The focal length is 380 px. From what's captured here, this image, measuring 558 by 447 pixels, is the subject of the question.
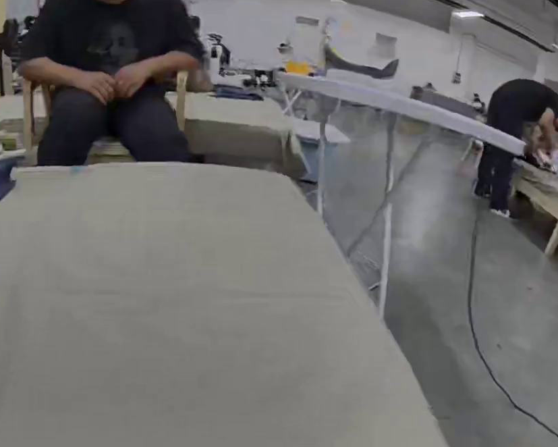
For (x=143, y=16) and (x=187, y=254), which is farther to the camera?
(x=143, y=16)

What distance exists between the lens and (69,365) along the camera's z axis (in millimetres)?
279

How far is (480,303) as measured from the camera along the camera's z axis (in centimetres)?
164.1

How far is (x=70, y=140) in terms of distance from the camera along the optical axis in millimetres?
988

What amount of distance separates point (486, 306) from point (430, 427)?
5.182 feet

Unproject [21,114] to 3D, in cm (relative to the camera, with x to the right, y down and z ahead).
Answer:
(-114.8, -57.9, 149.9)

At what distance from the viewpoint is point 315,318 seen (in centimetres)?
41.4

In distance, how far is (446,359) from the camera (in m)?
1.229

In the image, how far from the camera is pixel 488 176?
3.299 m

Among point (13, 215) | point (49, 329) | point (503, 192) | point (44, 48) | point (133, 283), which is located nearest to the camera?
point (49, 329)

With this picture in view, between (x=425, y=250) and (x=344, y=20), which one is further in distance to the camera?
(x=425, y=250)

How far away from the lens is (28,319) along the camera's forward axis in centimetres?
31.8

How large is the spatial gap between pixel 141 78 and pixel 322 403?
1103 millimetres

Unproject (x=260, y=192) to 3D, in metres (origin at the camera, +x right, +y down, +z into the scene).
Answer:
(-0.033, -0.059, 0.742)

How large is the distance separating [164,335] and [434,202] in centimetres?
291.9

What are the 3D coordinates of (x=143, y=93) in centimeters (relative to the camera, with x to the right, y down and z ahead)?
(-40.6, -43.2, 115.2)

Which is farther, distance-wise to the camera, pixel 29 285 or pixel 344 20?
pixel 344 20

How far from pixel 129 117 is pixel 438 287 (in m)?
1.452

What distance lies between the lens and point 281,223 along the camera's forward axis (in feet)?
2.044

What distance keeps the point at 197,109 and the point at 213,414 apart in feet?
5.594

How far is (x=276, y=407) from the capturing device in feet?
0.951

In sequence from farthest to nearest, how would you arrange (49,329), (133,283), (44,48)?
(44,48) → (133,283) → (49,329)

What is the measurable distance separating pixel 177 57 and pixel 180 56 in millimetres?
13
